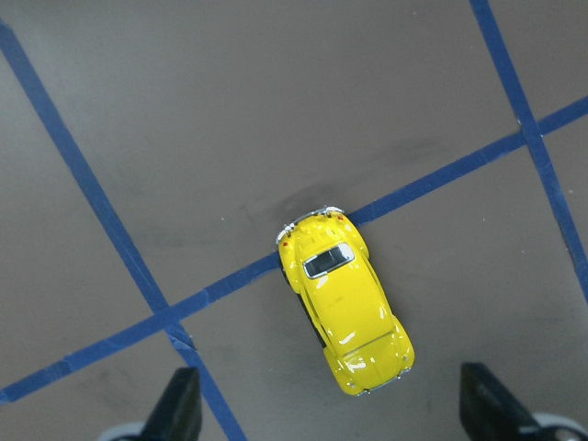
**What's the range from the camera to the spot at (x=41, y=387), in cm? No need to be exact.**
Somewhere near 25 centimeters.

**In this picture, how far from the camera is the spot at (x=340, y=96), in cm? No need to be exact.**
About 24 centimeters from the camera.

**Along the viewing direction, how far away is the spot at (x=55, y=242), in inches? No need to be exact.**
9 inches from the camera.

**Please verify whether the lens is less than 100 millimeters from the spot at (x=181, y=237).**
nope

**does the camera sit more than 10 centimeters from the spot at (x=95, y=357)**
yep

